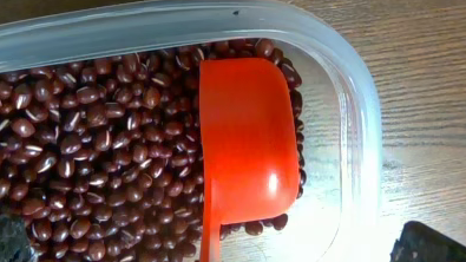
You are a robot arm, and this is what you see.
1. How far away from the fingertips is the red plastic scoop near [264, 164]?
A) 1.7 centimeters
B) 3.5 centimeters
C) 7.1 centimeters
B
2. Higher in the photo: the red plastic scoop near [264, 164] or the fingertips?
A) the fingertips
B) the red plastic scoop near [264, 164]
B
